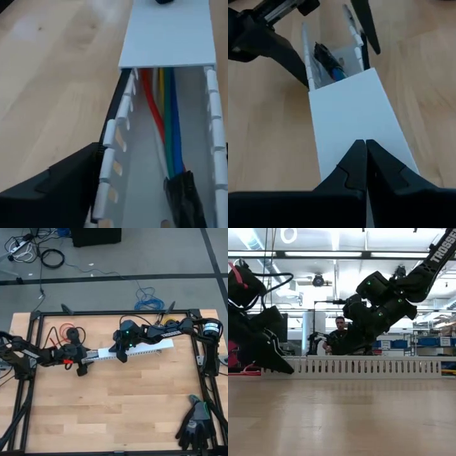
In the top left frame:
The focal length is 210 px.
Which is closest to the camera between the slotted white plastic channel at (168,38) and the surface at (17,135)? Format: JSON
Answer: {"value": "slotted white plastic channel at (168,38)"}
Which of these two is further from the camera: the surface at (114,180), the surface at (88,97)? Format: JSON
Answer: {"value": "surface at (88,97)"}
Find the distance between the surface at (4,94) and the camera. (Unit: metres) Format: JSON
Answer: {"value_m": 0.204}
In this picture, how far from the camera is the surface at (108,35)? (Unit: metres) Format: JSON
Answer: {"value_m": 0.214}
